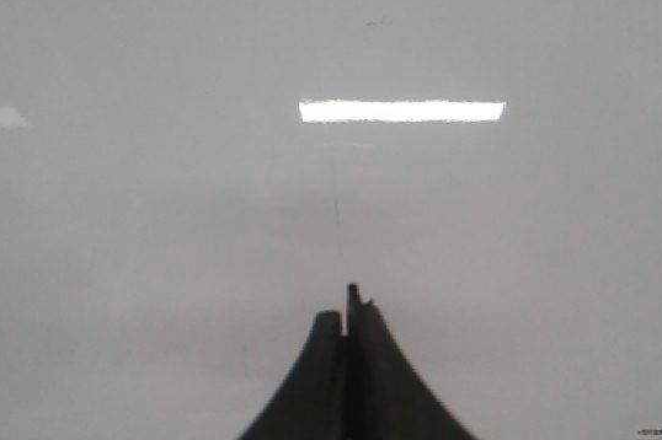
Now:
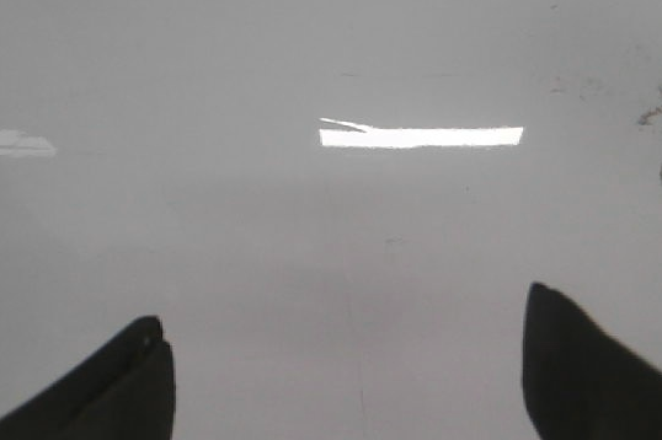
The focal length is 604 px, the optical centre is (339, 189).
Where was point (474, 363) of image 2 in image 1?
[466, 168]
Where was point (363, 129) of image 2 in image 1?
out of view
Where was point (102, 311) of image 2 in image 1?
[26, 110]
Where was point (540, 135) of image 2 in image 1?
out of view
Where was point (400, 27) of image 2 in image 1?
out of view
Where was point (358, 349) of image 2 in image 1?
[332, 154]
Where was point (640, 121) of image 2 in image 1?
out of view
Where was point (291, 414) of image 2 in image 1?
[252, 232]
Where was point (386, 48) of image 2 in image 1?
out of view
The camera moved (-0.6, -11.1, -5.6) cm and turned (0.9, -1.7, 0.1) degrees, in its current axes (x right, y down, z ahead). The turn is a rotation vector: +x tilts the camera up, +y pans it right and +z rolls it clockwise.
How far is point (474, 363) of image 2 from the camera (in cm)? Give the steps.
Match in image 1: (466, 168)
Lens distortion: small
Without the rotation = (466, 168) rotated by (-0.9, 1.7, -0.1) degrees = (485, 177)
Shift in y = 177 − 363 = -186 px
Pixels from centre = 177 − 189 = -12 px
Depth = (focal length × move down − pixels from centre × move ahead) ÷ shift = (604 × (-11.1) − (-12) × (-5.6)) ÷ (-186) = (-6704.4 − 67.2) ÷ (-186) = -6771.6 ÷ (-186) = 36.4 cm
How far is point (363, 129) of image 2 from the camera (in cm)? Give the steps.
Match in image 1: out of view, so can't triangulate
Depth ≈ 36.5 cm
